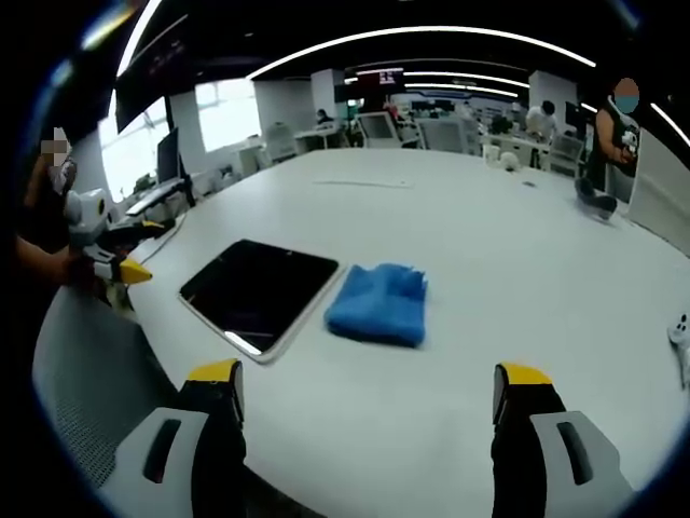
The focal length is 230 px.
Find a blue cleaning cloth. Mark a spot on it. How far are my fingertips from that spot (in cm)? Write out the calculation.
Where the fingertips would meet: at (376, 357), depth ~ 12.8 cm
Blue cleaning cloth: at (377, 307), depth ~ 20.7 cm
Forward = object depth - fingertip depth = 20.7 - 12.8 = 7.9 cm
Right of the fingertips ~ 0.7 cm
Down from the fingertips ~ -1.6 cm
Total distance = sqrt(forward**2 + right**2 + down**2) = sqrt(7.9**2 + 0.7**2 + (-1.6)**2) = 8.1 cm
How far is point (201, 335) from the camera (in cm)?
21.7
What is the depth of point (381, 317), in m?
0.199
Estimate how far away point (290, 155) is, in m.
3.255
